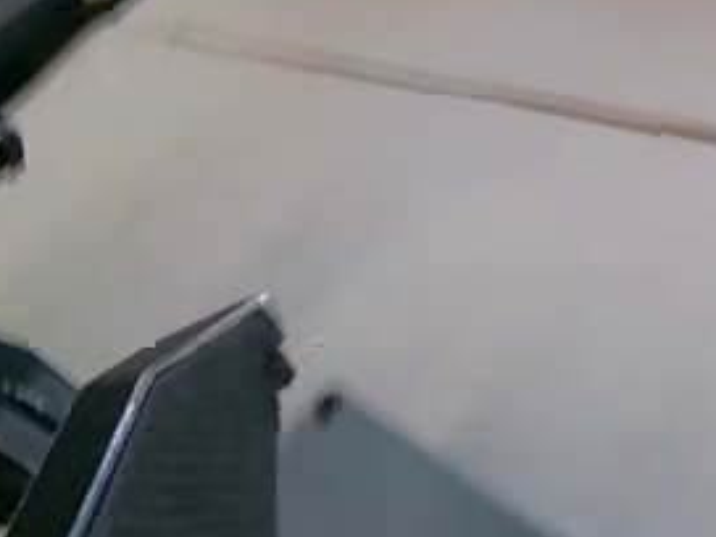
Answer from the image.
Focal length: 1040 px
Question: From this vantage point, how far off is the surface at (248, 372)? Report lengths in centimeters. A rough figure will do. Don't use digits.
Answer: Ten centimetres

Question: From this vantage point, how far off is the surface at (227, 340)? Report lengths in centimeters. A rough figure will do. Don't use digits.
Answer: Ten centimetres

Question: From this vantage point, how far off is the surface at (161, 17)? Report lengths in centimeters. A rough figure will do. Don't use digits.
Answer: Fifty-eight centimetres

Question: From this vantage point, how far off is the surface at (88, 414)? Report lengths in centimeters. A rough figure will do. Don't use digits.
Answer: Eight centimetres

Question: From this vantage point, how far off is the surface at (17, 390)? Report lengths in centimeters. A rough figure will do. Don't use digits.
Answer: Twenty-one centimetres

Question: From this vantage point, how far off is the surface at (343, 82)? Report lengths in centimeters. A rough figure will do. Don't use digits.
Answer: Forty-one centimetres

